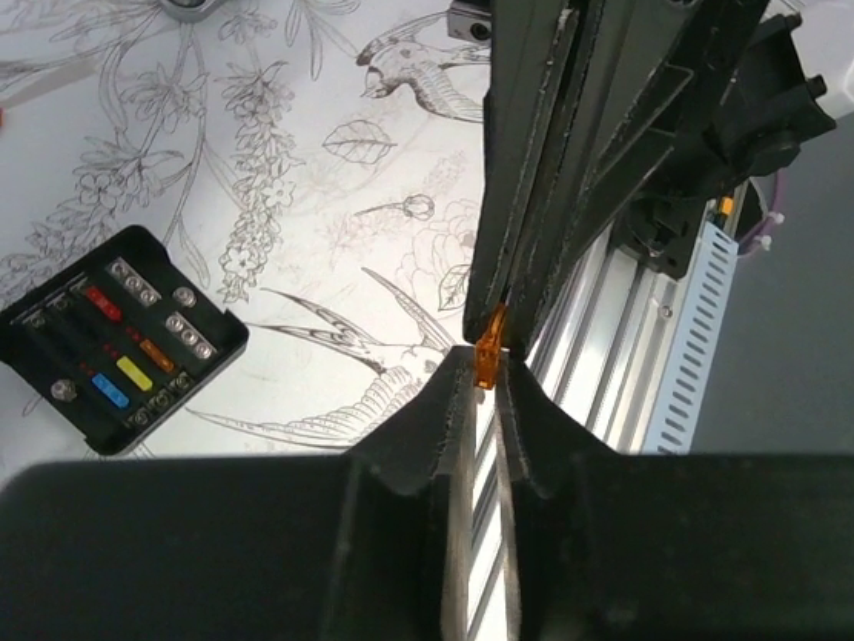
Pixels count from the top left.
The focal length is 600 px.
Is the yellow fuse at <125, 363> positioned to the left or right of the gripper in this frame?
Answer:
left
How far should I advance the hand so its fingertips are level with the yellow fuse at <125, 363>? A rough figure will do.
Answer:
approx. 0.08 m
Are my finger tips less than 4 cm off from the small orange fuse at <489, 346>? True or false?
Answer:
true
